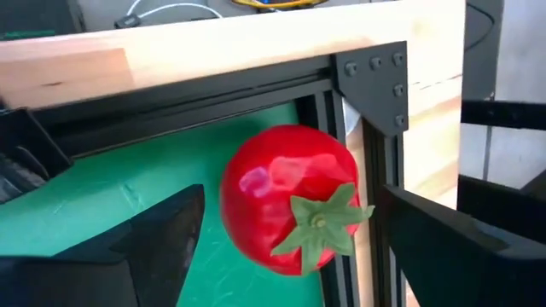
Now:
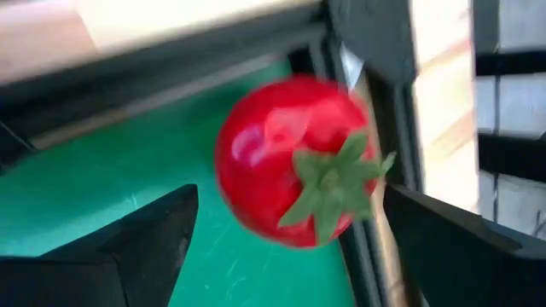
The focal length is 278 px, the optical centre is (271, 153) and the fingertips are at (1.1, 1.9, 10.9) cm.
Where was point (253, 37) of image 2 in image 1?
[267, 81]
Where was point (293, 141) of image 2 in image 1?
[292, 184]
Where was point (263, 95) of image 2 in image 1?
[269, 139]
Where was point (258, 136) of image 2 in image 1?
[262, 178]
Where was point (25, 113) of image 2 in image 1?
[67, 134]
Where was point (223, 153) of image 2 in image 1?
[231, 183]
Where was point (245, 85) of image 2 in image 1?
[254, 120]
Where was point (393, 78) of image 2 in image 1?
[385, 130]
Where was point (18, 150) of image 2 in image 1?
[61, 166]
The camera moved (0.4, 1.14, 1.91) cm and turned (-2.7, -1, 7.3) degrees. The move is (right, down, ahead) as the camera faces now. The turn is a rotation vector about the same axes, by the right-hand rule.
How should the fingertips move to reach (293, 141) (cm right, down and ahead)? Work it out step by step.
Same point in image 1: (292, 184)
Lens distortion: small
Without the rotation = (292, 184) rotated by (2.7, 1, -7.3) degrees = (300, 168)
Shift in y = 168 - 141 = 27 px
Pixels from centre = 168 - 153 = 15 px
Depth = (focal length · move down - pixels from centre · move ahead) / shift = (278 · 1.14 - 15 · 1.91) / 27 = (316.92 - 28.65) / 27 = 288.27 / 27 = 10.7 cm
Right of the camera = (x - centre x) · depth / focal length = (293 - 271) · 10.7 / 278 = 0.8 cm
Down from the camera = (y - centre y) · depth / focal length = (141 - 153) · 10.7 / 278 = -0.5 cm
Offset = (right, down, depth) - fingertips = (0.8, -0.5, 10.7) - (1.1, 1.9, 10.9) = (-0.3, -2.4, -0.2) cm
If I closed now, would that point be between the fingertips? no
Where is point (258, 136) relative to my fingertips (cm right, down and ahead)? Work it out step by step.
Same point in image 1: (262, 178)
Lens distortion: small
Without the rotation = (262, 178) rotated by (2.7, 1, -7.3) degrees = (269, 165)
Shift in y = 165 - 136 = 29 px
Pixels from centre = 165 - 153 = 12 px
Depth = (focal length · move down - pixels from centre · move ahead) / shift = (278 · 1.14 - 12 · 1.91) / 29 = (316.92 - 22.92) / 29 = 294 / 29 = 10.1 cm
Right of the camera = (x - centre x) · depth / focal length = (258 - 271) · 10.1 / 278 = -0.5 cm
Down from the camera = (y - centre y) · depth / focal length = (136 - 153) · 10.1 / 278 = -0.6 cm
Offset = (right, down, depth) - fingertips = (-0.5, -0.6, 10.1) - (1.1, 1.9, 10.9) = (-1.6, -2.5, -0.8) cm
If I closed now, would that point be between the fingertips? no
